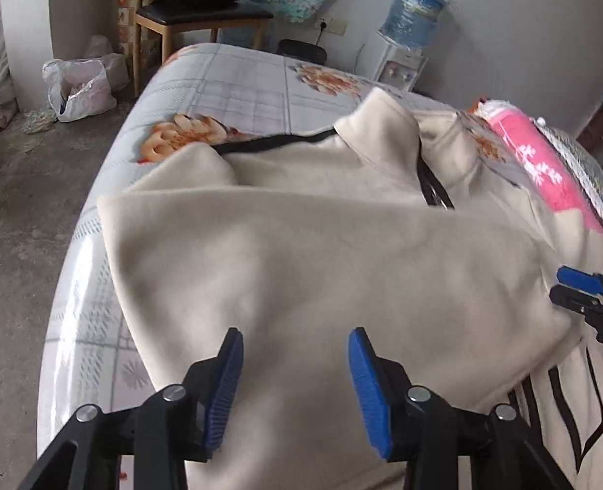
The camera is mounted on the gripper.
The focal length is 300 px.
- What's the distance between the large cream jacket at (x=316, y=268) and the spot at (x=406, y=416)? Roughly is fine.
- I get 11 cm.
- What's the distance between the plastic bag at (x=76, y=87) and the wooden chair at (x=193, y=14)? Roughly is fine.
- I get 59 cm.
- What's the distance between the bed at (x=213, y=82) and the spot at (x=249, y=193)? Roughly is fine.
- I get 20 cm.
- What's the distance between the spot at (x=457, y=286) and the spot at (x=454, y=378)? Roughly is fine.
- I get 6 cm.
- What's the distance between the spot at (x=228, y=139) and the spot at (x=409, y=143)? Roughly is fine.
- I get 16 cm.
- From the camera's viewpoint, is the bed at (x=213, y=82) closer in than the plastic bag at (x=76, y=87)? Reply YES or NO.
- YES.
